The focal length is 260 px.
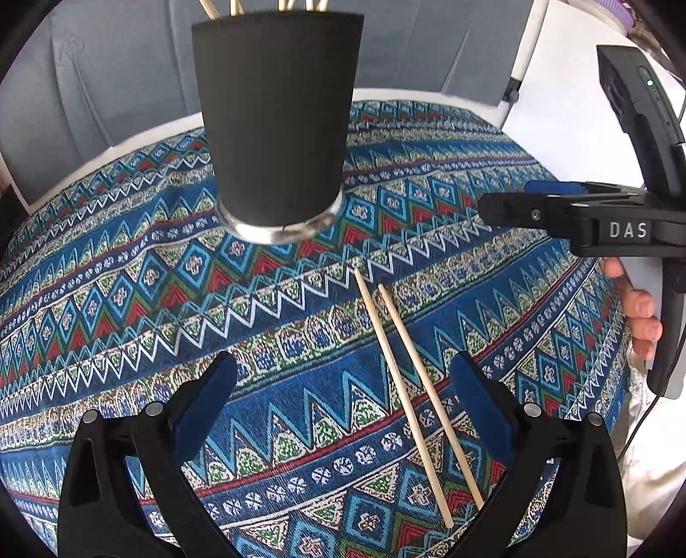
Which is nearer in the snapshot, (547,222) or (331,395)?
(547,222)

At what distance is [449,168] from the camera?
0.297 meters

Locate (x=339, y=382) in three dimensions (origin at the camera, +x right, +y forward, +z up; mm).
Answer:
(-1, 150, -61)

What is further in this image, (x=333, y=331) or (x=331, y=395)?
(x=333, y=331)

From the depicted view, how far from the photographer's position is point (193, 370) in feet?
0.459

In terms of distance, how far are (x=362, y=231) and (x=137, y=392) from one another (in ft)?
0.690

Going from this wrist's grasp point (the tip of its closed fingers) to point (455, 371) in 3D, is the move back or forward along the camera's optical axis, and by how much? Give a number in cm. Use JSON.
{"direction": "back", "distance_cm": 2.8}

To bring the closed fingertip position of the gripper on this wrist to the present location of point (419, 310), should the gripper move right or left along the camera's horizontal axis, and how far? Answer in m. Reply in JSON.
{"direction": "right", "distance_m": 0.056}

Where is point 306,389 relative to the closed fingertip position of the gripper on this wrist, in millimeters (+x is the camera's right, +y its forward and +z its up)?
(-21, 15, -30)

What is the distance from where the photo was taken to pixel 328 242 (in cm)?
20.4

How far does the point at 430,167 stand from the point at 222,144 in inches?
9.41

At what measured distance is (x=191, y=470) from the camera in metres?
0.106

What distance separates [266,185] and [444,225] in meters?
0.161

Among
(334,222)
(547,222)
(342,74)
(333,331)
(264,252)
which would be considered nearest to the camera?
(547,222)

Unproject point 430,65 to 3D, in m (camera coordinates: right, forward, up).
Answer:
(0.187, 0.398, 0.452)

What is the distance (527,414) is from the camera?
0.060 metres

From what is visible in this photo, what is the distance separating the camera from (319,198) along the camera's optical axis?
0.191 meters

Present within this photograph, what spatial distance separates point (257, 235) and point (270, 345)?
0.088 meters

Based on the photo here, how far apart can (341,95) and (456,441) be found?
0.733 feet

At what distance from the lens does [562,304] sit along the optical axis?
0.204m

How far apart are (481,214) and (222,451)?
0.665 feet

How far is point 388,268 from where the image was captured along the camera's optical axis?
0.644ft

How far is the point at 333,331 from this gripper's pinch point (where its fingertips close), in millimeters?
37

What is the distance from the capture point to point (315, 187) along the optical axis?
18.0 centimetres

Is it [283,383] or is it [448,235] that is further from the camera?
[448,235]

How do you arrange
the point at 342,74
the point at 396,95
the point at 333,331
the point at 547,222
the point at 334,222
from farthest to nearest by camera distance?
the point at 396,95
the point at 334,222
the point at 333,331
the point at 342,74
the point at 547,222

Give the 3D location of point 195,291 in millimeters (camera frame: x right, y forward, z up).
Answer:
(-105, 169, -9)
